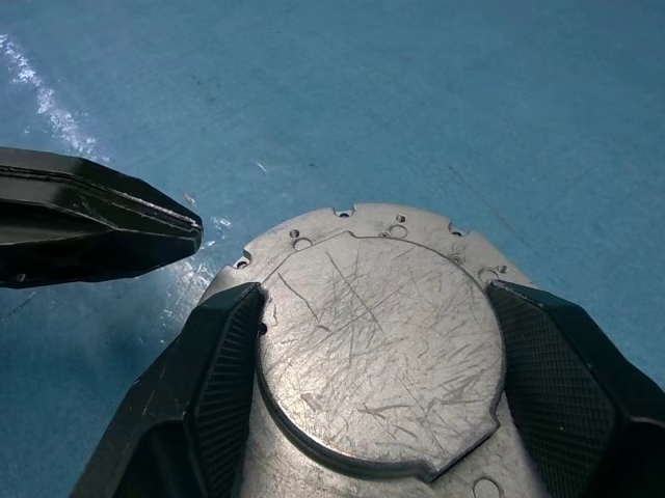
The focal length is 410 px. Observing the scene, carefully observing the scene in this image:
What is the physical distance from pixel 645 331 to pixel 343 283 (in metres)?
0.118

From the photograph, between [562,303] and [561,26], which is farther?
[561,26]

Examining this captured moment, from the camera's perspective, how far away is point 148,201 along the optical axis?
10.6 cm

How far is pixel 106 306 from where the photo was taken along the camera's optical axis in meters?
0.146

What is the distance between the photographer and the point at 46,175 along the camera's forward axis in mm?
96

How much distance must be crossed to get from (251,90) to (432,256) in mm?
159

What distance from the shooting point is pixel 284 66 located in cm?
23.2

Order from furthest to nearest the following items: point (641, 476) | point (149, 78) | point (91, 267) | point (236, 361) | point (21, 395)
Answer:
point (149, 78)
point (21, 395)
point (91, 267)
point (236, 361)
point (641, 476)

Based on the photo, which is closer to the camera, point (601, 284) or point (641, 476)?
point (641, 476)

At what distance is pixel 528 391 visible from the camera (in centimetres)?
8.0

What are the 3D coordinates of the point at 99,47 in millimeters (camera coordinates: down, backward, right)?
(-124, -249, -140)

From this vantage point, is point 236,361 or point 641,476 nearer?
point 641,476

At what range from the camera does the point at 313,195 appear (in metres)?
0.179

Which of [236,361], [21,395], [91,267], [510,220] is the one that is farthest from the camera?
[510,220]

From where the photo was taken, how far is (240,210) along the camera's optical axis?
17.6 cm

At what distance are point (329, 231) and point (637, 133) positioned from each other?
186mm

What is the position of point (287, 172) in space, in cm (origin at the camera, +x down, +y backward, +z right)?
(-3.5, -18.6, -1.9)

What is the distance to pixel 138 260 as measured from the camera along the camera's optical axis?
105mm

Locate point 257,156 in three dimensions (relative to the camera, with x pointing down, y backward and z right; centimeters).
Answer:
(-4.4, -19.3, -3.3)

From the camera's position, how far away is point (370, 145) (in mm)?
197

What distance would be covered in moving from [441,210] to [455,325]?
0.303ft

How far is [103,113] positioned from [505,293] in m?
0.216

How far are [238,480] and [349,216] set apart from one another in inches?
2.89
